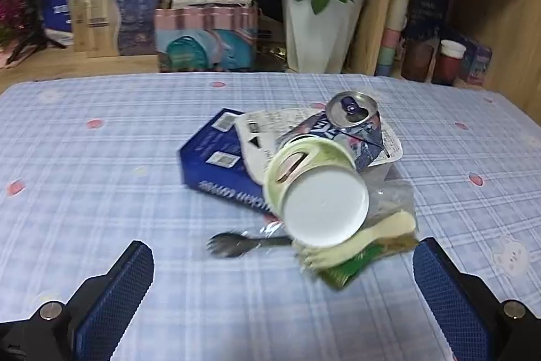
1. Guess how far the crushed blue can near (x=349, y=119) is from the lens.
32.9 centimetres
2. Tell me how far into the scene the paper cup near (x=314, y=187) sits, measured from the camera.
25.4 centimetres
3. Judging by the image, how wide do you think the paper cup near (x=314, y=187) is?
7.2 centimetres
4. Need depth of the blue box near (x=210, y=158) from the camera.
33.6 centimetres
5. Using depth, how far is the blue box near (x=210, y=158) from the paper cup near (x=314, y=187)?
13.0 centimetres
